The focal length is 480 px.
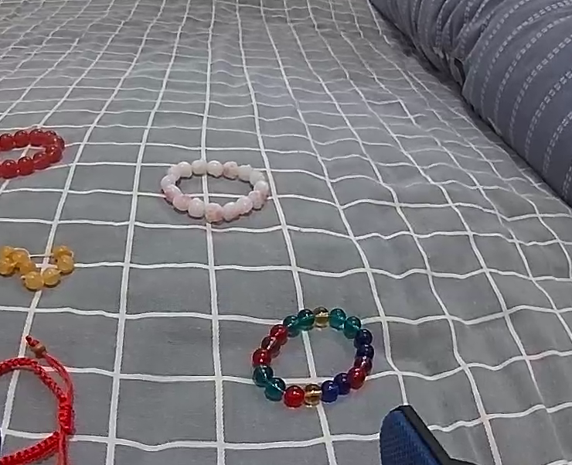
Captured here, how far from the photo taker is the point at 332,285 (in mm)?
286

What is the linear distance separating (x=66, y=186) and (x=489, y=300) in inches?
11.99

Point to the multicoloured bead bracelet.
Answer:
(311, 358)

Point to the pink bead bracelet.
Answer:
(215,189)

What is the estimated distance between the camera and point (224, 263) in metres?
0.28

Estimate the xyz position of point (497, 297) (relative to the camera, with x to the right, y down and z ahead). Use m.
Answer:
(0.148, 0.041, 0.305)

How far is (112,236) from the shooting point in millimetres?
280

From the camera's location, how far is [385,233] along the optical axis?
13.27 inches

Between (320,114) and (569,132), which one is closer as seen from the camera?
(569,132)

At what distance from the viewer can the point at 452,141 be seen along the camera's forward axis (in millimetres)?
514

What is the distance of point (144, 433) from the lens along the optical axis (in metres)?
0.19

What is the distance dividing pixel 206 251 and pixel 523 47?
445mm

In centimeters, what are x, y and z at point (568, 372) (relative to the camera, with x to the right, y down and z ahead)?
(18.7, 8.2, 25.9)

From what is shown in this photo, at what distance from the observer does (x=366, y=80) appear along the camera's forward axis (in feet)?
2.15

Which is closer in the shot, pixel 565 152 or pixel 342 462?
pixel 342 462

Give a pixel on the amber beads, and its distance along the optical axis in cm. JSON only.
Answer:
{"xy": [28, 271], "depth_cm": 24.0}

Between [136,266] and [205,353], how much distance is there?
0.07 metres

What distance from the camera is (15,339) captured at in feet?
0.67

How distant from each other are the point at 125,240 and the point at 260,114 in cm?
24.4

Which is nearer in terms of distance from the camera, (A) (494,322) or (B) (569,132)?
(A) (494,322)
